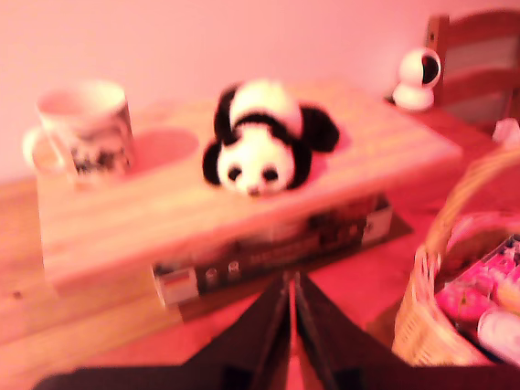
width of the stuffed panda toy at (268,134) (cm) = 12.0
